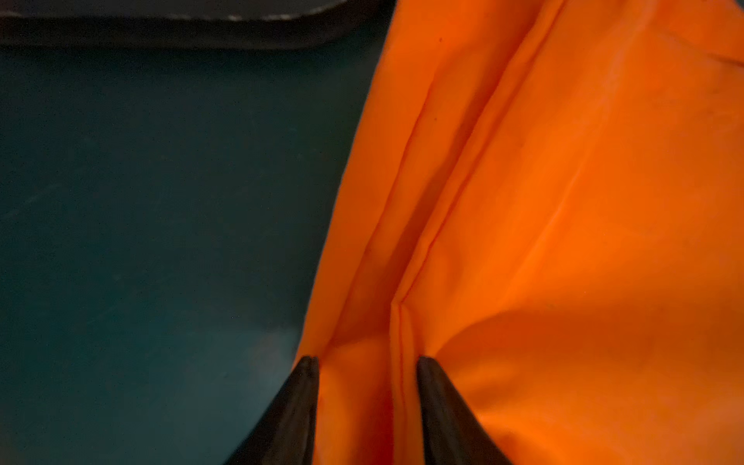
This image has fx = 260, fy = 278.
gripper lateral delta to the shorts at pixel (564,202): right 70 mm
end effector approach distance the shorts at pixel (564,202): 25 mm
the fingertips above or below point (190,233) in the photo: below
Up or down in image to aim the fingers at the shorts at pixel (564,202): up
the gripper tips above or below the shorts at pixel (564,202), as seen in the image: below
